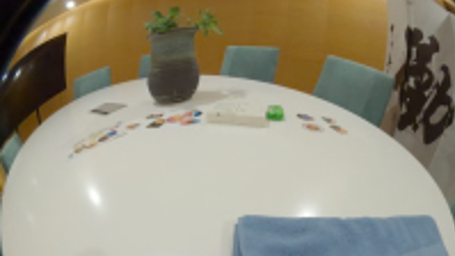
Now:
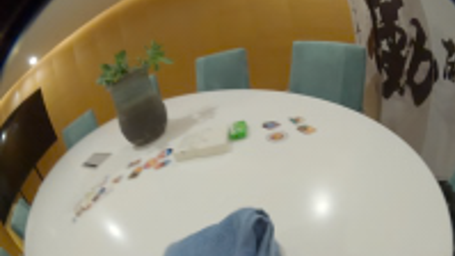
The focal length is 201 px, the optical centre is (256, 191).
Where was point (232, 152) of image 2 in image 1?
[268, 128]
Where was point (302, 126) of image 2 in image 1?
[335, 126]
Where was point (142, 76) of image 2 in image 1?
[189, 36]
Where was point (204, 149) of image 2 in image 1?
[241, 118]
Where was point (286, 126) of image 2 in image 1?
[320, 122]
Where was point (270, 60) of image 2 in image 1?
[294, 69]
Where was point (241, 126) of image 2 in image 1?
[278, 109]
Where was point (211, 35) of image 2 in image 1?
[244, 29]
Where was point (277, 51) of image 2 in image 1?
[303, 62]
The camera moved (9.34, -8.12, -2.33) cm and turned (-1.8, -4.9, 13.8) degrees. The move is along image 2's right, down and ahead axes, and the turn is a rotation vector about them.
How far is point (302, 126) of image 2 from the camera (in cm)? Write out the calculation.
Match in image 1: (335, 126)
Lens distortion: too large to triangulate
Depth ≈ 53.6 cm
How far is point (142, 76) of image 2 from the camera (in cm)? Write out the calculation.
Match in image 1: (189, 36)
Lens distortion: too large to triangulate
Depth ≈ 53.3 cm
